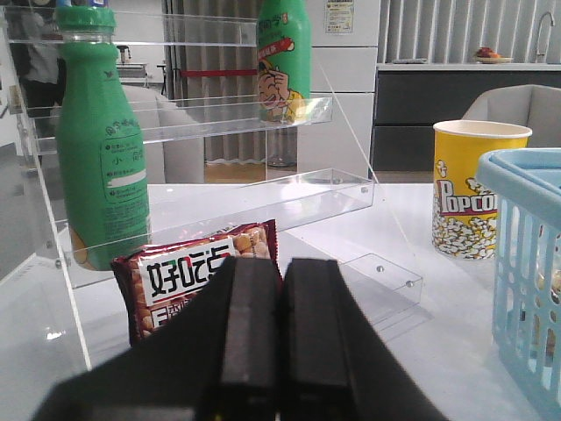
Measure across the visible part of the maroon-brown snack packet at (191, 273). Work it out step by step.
True size ≈ 14.1 cm
Edges: (124, 301), (276, 238)
Apparent size = √((276 − 124)² + (301 − 238)²) = 165 px
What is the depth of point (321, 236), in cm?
68.4
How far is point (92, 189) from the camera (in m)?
0.336
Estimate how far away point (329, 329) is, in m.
0.082
